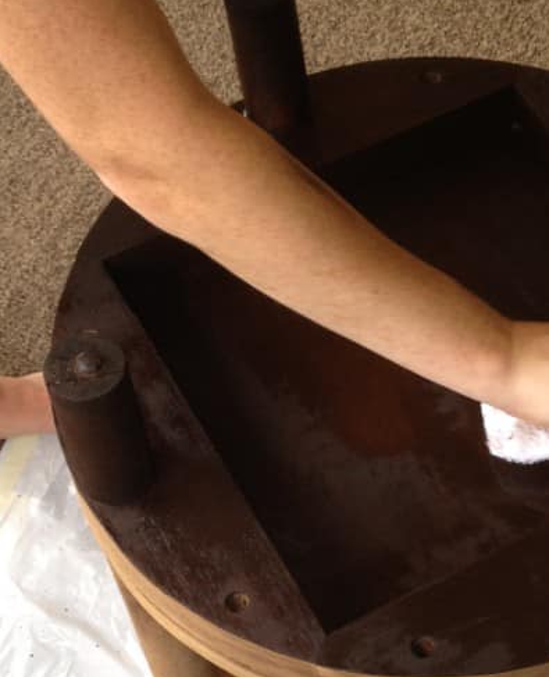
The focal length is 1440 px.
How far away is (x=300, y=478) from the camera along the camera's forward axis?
67cm

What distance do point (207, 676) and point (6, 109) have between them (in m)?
0.76

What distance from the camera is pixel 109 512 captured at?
611 millimetres

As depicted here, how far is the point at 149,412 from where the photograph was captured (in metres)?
0.64

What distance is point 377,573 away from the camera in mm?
627

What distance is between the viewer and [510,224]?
29.4 inches

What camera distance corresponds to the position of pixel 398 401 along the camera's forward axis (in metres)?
0.69

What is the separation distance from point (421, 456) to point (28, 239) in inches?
25.8

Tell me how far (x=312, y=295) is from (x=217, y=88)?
78cm

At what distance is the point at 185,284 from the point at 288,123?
0.10m

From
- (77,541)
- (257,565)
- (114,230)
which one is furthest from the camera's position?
(77,541)

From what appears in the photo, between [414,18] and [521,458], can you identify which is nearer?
[521,458]

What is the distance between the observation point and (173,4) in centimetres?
138

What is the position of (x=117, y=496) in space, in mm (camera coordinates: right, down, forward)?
(-65, 66, 605)

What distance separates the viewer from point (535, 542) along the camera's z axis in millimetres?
570

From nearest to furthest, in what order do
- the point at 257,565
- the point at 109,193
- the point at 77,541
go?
the point at 257,565 → the point at 77,541 → the point at 109,193

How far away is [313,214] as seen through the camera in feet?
1.78

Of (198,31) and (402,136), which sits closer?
(402,136)

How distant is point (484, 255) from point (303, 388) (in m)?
0.12

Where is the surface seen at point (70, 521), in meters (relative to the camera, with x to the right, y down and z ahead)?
(-0.15, 0.13, 1.06)

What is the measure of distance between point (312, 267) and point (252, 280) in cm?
3

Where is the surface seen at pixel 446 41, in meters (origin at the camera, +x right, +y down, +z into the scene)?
(0.16, -0.27, 1.31)

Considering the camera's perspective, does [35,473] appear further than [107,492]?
Yes
